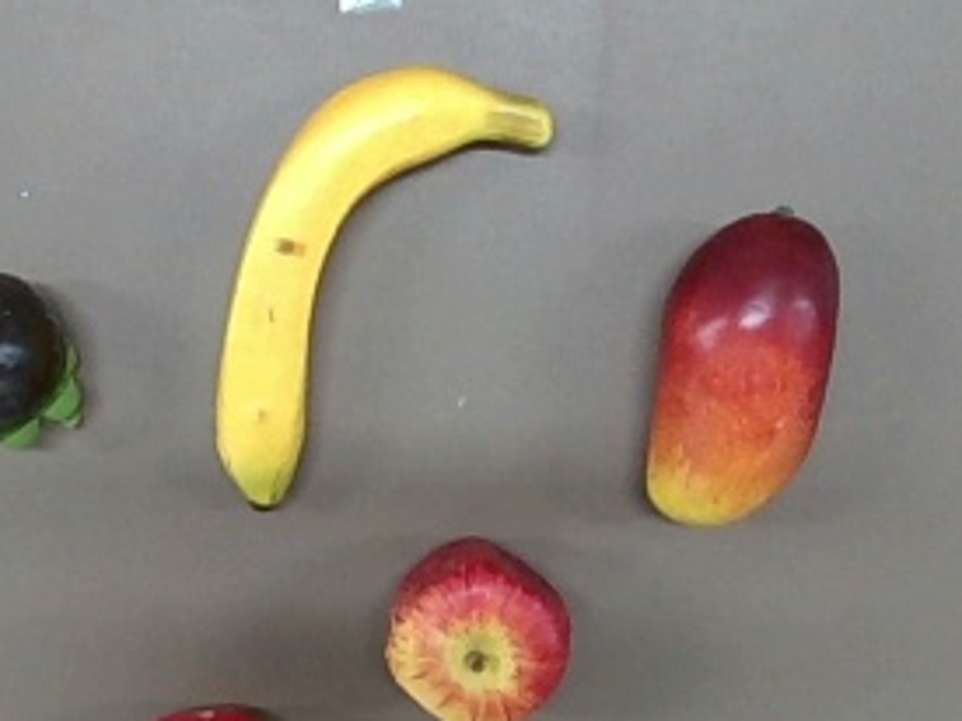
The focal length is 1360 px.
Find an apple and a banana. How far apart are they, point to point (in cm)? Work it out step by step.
Apple: at (484, 628), depth ≈ 49.3 cm
Banana: at (397, 120), depth ≈ 49.9 cm
Offset across the image ≈ 18.8 cm
Depth offset = 49.9 − 49.3 = 0.6 cm
Total distance = √(offset across the image² + depth offset²) = √(18.8² + 0.6²) = 18.8 cm
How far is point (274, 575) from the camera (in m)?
0.559
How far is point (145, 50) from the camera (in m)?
0.536
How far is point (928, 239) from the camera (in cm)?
53.1
